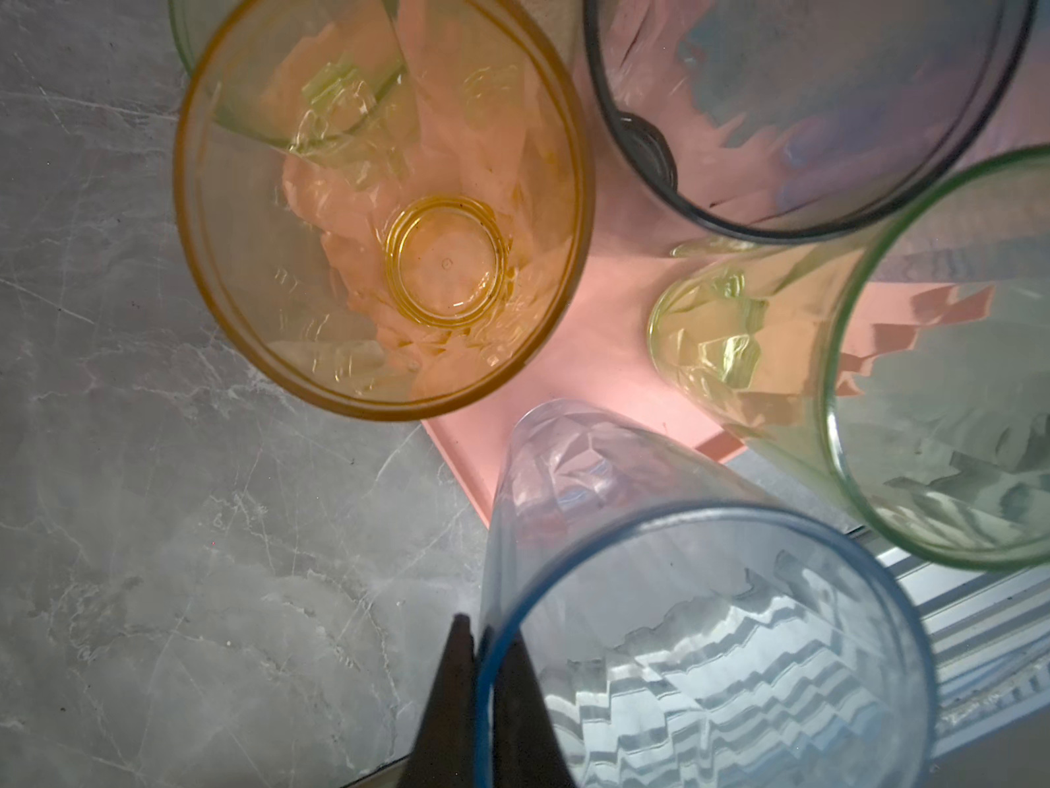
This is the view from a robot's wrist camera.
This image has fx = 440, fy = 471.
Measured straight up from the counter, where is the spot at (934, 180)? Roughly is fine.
It's 14 centimetres up.
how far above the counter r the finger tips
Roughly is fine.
The tips are 15 centimetres up.
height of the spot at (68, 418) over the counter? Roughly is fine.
It's 0 centimetres up.
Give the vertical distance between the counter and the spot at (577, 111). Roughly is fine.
It's 14 centimetres up.
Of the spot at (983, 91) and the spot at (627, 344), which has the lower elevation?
The spot at (627, 344) is lower.
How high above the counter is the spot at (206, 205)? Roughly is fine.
Its height is 14 centimetres.
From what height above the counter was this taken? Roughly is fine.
It's 23 centimetres up.
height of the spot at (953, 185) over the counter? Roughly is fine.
It's 14 centimetres up.
